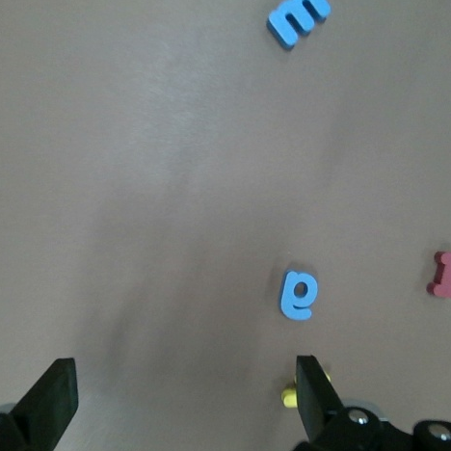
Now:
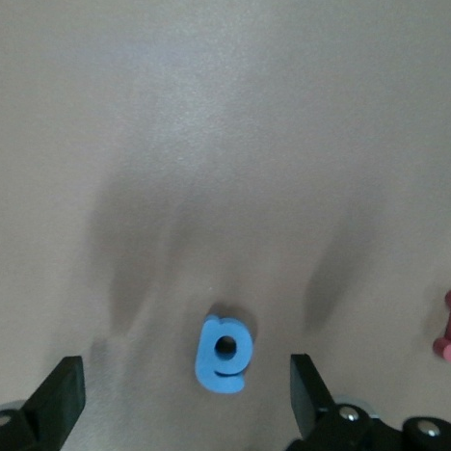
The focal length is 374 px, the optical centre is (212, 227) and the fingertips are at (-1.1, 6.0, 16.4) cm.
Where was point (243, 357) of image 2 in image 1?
[312, 294]
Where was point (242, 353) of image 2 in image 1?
[311, 292]
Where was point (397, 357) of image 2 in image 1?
[404, 295]
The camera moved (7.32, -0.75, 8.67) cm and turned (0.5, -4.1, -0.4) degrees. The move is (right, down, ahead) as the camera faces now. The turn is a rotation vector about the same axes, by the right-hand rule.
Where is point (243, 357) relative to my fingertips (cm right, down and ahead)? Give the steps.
In image 1: (312, 294)
Lens distortion: small
Without the rotation = (312, 294) rotated by (-0.5, 4.1, 0.4) degrees = (341, 300)
Parallax in x = 341 - 243 = 98 px
Pixels from centre = 341 - 212 = 129 px
Depth = (focal length * move right - pixels from centre * move ahead) / parallax = (374 * 7.32 - 129 * 8.67) / 98 = (2737.68 - 1118.43) / 98 = 1619.25 / 98 = 16.5 cm
Right of the camera = (x - centre x) * depth / focal length = (243 - 212) * 16.5 / 374 = 1.4 cm
Down from the camera = (y - centre y) * depth / focal length = (357 - 227) * 16.5 / 374 = 5.7 cm
Offset = (right, down, depth) - fingertips = (1.4, 5.7, 16.5) - (-1.1, 6.0, 16.4) = (2.5, -0.3, 0.1) cm
Between the fingers? maybe
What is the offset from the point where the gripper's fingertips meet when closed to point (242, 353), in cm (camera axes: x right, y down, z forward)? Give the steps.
In image 1: (311, 292)
Lens distortion: small
Without the rotation = (311, 292) rotated by (-0.5, 4.1, 0.4) degrees = (340, 298)
Parallax in x = 340 - 242 = 98 px
Pixels from centre = 340 - 212 = 128 px
Depth = (focal length * move right - pixels from centre * move ahead) / parallax = (374 * 7.32 - 128 * 8.67) / 98 = (2737.68 - 1109.76) / 98 = 1627.92 / 98 = 16.6 cm
Right of the camera = (x - centre x) * depth / focal length = (242 - 212) * 16.6 / 374 = 1.3 cm
Down from the camera = (y - centre y) * depth / focal length = (353 - 227) * 16.6 / 374 = 5.6 cm
Offset = (right, down, depth) - fingertips = (1.3, 5.6, 16.6) - (-1.1, 6.0, 16.4) = (2.4, -0.4, 0.2) cm
Between the fingers? maybe
